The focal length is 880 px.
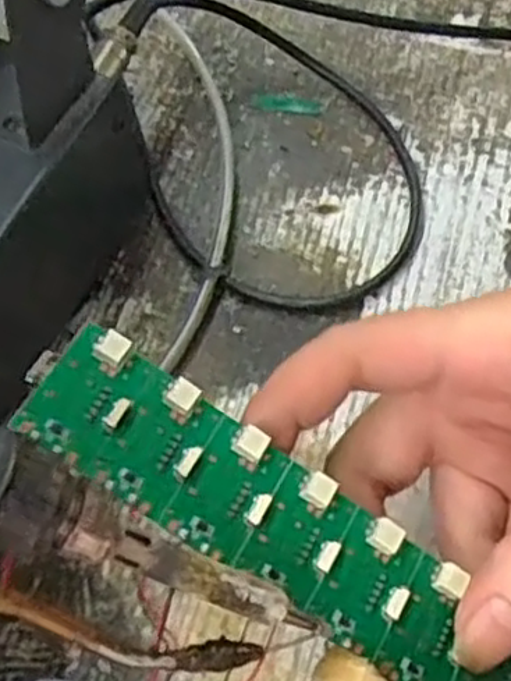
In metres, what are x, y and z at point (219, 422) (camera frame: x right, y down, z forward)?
(-0.009, 0.020, 0.215)

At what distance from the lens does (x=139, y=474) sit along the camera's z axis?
0.676 feet

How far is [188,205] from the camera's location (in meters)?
0.34

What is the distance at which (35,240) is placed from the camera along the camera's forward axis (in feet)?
1.08

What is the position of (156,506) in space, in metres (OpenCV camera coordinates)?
(-0.022, 0.038, 0.205)

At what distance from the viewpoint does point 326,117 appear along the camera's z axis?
35.4 centimetres

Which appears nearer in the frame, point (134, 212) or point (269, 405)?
point (269, 405)

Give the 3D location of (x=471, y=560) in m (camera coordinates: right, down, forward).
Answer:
(0.057, 0.058, 0.236)

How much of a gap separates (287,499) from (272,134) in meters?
0.18

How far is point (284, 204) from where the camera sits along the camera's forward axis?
1.115ft

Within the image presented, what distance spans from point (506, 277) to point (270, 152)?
10.6cm

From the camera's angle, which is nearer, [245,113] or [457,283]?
[457,283]

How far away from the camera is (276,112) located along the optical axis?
35.7cm

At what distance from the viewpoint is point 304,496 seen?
213mm

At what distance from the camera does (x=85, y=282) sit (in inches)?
13.16

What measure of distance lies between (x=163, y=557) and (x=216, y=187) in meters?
0.19

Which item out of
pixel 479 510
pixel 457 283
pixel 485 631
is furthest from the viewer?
pixel 457 283

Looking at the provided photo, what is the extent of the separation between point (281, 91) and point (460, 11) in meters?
0.09

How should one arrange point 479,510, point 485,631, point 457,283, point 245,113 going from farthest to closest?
point 245,113 > point 457,283 > point 479,510 > point 485,631

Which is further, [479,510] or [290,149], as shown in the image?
[290,149]

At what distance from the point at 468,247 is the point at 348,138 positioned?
67mm

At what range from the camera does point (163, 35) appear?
37.9cm

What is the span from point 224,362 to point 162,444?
0.11 metres
